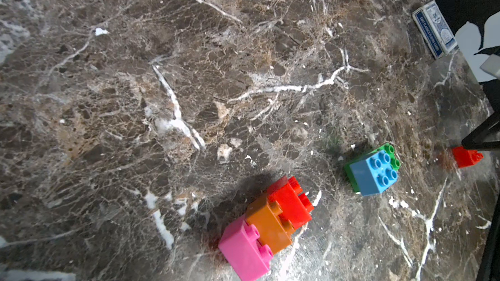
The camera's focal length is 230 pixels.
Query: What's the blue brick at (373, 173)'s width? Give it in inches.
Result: 1.4 inches
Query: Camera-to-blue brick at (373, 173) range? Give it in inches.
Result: 8.5 inches
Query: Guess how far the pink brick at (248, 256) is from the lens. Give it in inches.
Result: 5.9 inches
